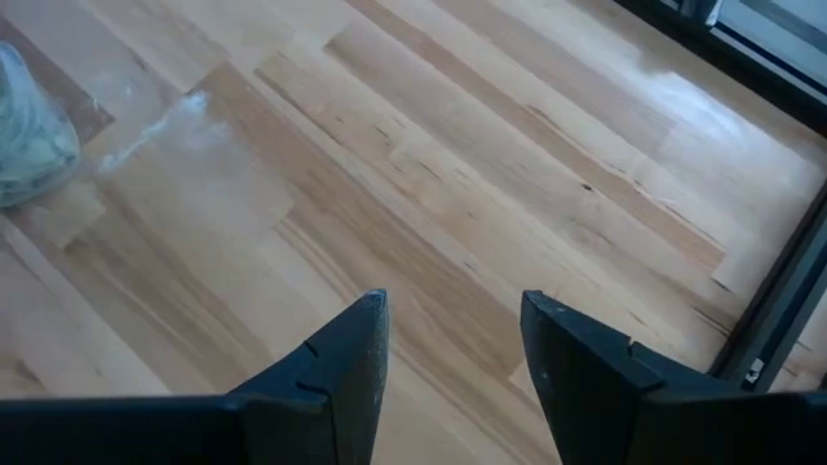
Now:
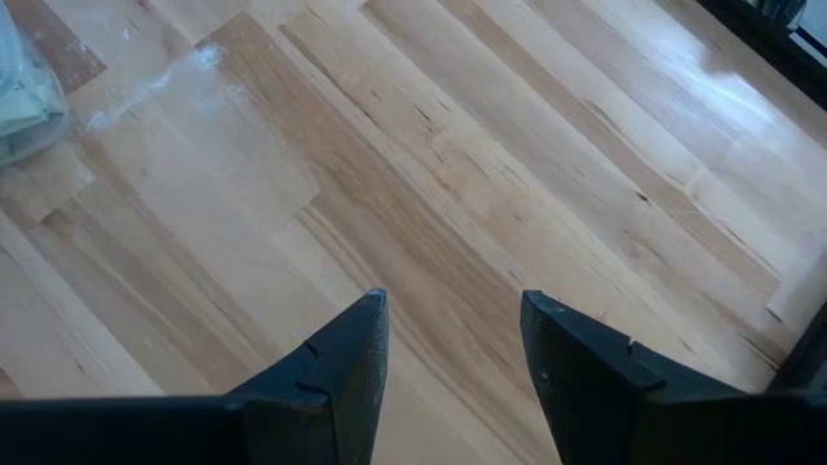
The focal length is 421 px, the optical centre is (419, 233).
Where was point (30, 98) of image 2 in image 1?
[50, 147]
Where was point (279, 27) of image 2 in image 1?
[254, 71]
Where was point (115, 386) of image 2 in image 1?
[126, 384]
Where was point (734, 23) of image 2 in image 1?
[662, 25]
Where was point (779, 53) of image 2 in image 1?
[709, 48]
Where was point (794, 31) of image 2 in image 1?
[713, 27]
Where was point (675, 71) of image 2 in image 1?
[610, 72]
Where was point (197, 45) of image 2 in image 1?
[187, 93]
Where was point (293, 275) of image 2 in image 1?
[274, 279]
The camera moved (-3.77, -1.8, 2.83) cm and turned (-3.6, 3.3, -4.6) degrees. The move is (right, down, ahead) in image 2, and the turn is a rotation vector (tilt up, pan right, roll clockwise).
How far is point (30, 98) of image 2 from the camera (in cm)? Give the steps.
Match in image 1: (50, 147)
Lens distortion: small
With the camera's turn undone = (50, 147) rotated by (3.6, -3.3, 4.6) degrees = (8, 81)
Shift in x = 8 - 30 = -22 px
Pixels from centre = 8 - 419 = -411 px
Depth = (focal length · move right - pixels from centre · move ahead) / shift = (421 · (-3.77) - (-411) · 2.83) / (-22) = (-1587.17 - (-1163.13)) / (-22) = -424.04 / (-22) = 19.3 cm
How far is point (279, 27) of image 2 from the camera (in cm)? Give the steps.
Match in image 1: (254, 71)
Lens distortion: small
With the camera's turn undone = (254, 71) rotated by (3.6, -3.3, 4.6) degrees = (236, 21)
Shift in x = 236 - 279 = -43 px
Pixels from centre = 236 - 419 = -183 px
Depth = (focal length · move right - pixels from centre · move ahead) / shift = (421 · (-3.77) - (-183) · 2.83) / (-43) = (-1587.17 - (-517.89)) / (-43) = -1069.28 / (-43) = 24.9 cm
